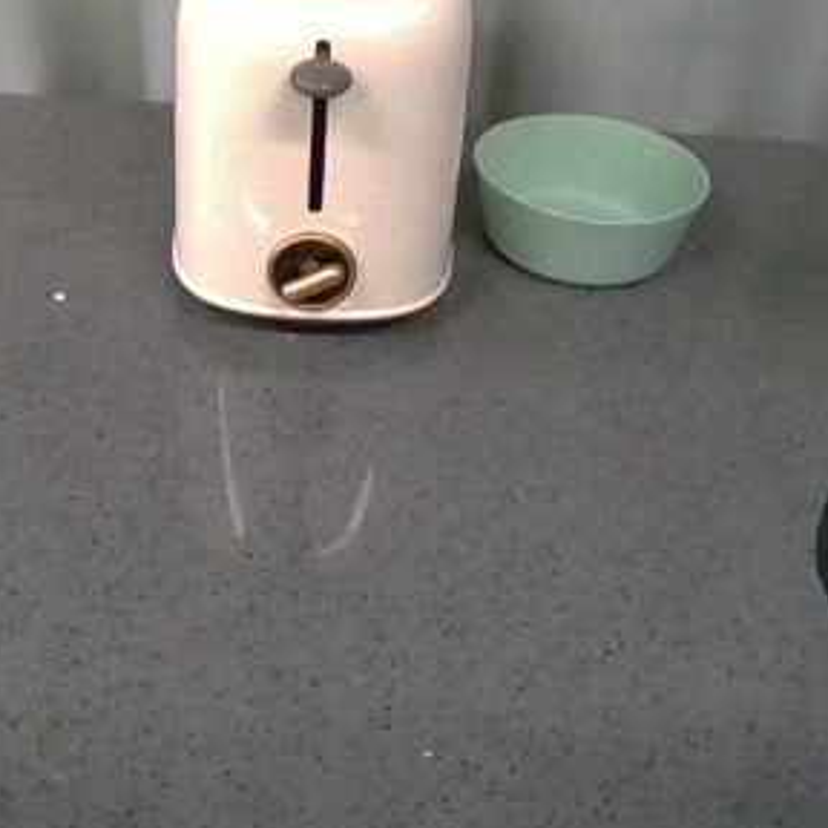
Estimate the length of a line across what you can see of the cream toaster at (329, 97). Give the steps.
Actual size ≈ 12.4 cm
Opposite edges: (175, 95), (463, 99)
Apparent size = sqrt((463 - 175)^2 + (99 - 95)^2) = 288 px
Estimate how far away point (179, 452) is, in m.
0.47
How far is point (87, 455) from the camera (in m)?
0.47
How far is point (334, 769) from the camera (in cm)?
35.0
